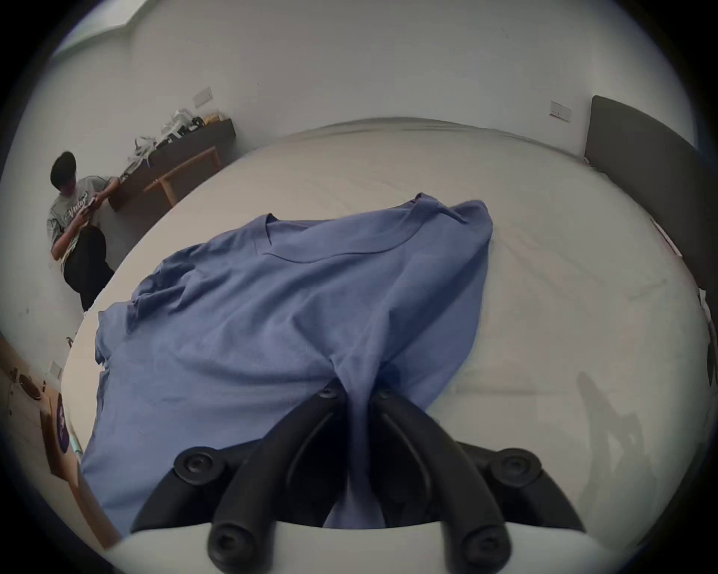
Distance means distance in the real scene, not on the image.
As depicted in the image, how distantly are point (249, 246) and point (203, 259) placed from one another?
7.0 centimetres

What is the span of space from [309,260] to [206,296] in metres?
0.111

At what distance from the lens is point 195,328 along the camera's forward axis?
150 mm

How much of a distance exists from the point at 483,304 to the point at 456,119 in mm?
1207

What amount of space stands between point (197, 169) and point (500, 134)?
1.460 metres

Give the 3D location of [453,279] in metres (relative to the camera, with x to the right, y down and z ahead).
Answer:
(0.070, -0.006, 0.149)

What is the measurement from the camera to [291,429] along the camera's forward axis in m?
0.061

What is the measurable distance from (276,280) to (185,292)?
0.113 metres

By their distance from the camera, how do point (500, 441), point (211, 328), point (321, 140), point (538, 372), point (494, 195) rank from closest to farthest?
point (500, 441), point (538, 372), point (211, 328), point (494, 195), point (321, 140)

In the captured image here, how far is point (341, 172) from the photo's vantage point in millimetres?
350

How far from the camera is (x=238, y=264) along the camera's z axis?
0.640 ft

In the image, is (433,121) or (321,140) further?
(433,121)

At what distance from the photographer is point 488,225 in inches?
7.53

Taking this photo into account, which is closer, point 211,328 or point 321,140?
point 211,328

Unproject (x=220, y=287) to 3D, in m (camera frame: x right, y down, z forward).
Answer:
(-0.134, 0.000, 0.177)

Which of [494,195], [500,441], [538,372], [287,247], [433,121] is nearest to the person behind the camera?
[500,441]

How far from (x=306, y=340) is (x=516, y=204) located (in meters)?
0.312

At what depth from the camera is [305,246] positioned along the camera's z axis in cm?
18.9

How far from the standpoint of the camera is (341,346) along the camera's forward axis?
125mm

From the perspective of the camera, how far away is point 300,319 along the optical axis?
13.7 centimetres

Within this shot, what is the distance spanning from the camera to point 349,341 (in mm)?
127

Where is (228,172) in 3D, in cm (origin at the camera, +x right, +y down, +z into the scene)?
(-46.9, -41.6, 59.6)

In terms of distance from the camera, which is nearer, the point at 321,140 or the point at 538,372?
the point at 538,372
